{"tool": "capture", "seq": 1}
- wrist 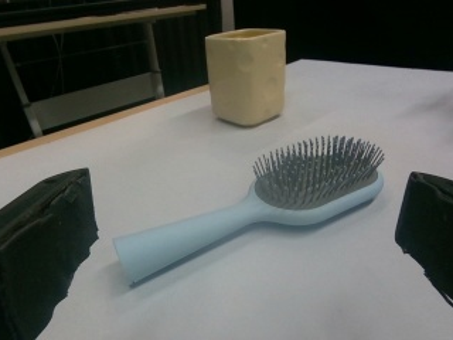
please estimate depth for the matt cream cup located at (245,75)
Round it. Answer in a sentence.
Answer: I'd estimate 37 cm.
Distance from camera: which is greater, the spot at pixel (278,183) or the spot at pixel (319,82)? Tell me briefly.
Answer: Probably the spot at pixel (319,82).
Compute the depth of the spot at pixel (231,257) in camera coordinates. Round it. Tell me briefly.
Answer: 22 cm or so.
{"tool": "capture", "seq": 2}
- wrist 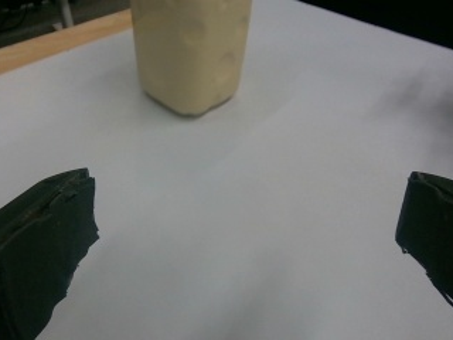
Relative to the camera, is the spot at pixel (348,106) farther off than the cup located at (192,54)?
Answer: Yes
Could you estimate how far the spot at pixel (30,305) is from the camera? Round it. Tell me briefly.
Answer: Estimated at 6 cm.
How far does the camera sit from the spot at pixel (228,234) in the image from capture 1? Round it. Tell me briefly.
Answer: Roughly 23 cm.
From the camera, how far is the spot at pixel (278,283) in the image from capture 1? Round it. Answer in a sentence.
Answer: The depth is 20 cm.
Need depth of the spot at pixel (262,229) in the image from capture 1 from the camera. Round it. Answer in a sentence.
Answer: The depth is 24 cm.
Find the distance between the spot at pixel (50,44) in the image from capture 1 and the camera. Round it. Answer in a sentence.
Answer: It's roughly 156 cm from the lens.
